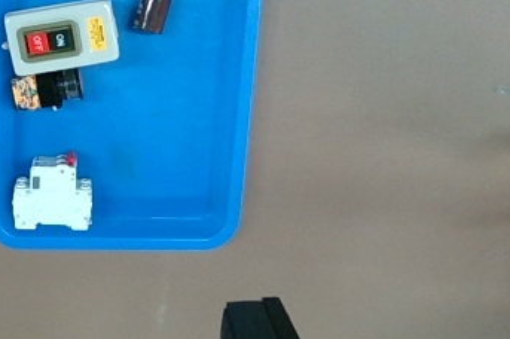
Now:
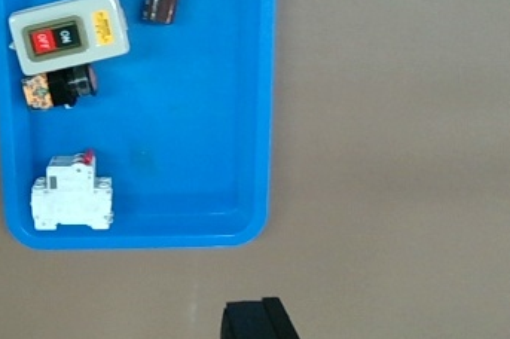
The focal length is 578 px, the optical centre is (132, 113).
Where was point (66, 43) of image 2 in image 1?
[60, 47]
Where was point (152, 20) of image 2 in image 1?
[143, 29]
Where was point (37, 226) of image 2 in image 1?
[17, 225]
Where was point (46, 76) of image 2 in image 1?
[36, 77]
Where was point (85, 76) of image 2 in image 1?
[74, 79]
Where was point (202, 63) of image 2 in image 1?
[186, 73]
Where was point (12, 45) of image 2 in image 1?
[5, 45]
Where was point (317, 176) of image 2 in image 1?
[286, 185]
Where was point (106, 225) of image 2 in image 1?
[85, 226]
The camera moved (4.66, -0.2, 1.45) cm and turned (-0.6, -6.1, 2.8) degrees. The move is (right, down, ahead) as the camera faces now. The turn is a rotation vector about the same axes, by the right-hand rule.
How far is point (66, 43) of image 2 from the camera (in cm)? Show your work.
In image 1: (60, 47)
Lens distortion: small
Corrected for the turn = (60, 47) rotated by (0.6, 6.1, -2.8) degrees = (119, 43)
Shift in x = 119 - 66 = 53 px
Pixels from centre = 119 - 132 = -13 px
Depth = (focal length * move right - pixels from centre * move ahead) / shift = (578 * 4.66 - (-13) * 1.45) / 53 = (2693.48 - (-18.85)) / 53 = 2712.33 / 53 = 51.2 cm
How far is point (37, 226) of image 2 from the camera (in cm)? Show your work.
In image 1: (17, 225)
Lens distortion: small
Corrected for the turn = (17, 225) rotated by (0.6, 6.1, -2.8) degrees = (85, 221)
Shift in x = 85 - 37 = 48 px
Pixels from centre = 85 - 132 = -47 px
Depth = (focal length * move right - pixels from centre * move ahead) / shift = (578 * 4.66 - (-47) * 1.45) / 48 = (2693.48 - (-68.15)) / 48 = 2761.63 / 48 = 57.5 cm
